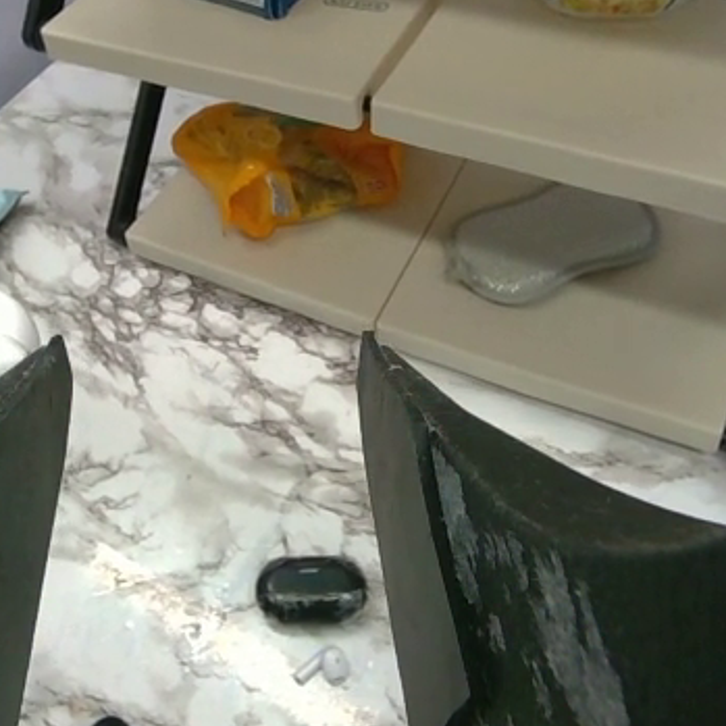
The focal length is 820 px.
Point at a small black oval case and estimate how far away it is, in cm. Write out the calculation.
Location: (302, 587)
Endpoints: (256, 589), (365, 589)
Apparent size = 365 − 256 = 109 px
Real size ≈ 6.4 cm
Depth = focal length × real size / apparent size = 820 × 6.4 / 109 = 48.1 cm
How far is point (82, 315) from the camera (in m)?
0.68
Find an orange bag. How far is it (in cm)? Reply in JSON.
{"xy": [273, 171], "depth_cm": 61.5}
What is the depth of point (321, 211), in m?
0.66
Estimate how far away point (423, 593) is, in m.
0.10
